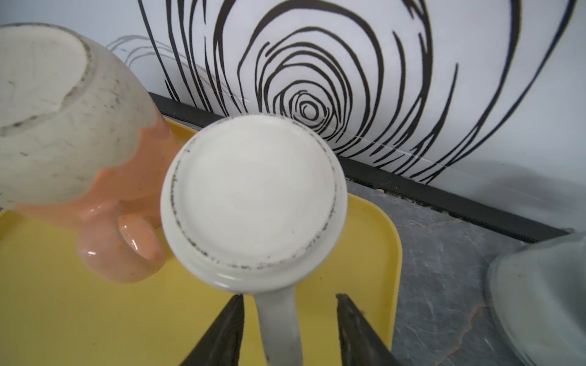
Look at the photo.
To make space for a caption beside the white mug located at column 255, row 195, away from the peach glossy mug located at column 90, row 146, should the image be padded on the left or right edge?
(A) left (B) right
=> (B)
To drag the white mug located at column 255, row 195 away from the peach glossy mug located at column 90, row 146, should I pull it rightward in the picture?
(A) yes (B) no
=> (A)
